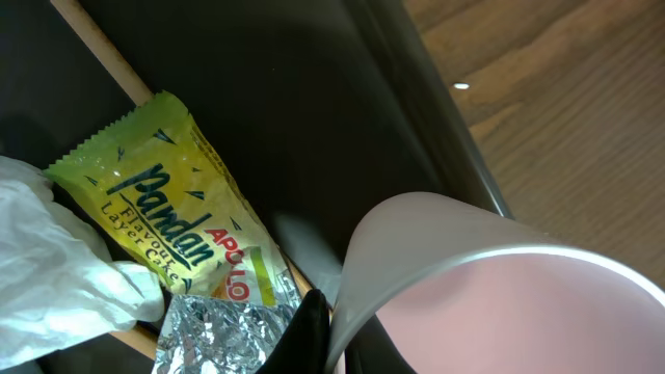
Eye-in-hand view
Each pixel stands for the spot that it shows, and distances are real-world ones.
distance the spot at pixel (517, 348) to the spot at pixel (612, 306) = 3.5 cm.
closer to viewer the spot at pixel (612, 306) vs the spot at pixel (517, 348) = The spot at pixel (612, 306).
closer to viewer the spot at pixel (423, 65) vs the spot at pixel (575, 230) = The spot at pixel (423, 65).
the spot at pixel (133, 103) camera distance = 12.7 cm.
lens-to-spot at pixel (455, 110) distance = 14.6 cm.
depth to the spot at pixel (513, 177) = 15.5 cm.
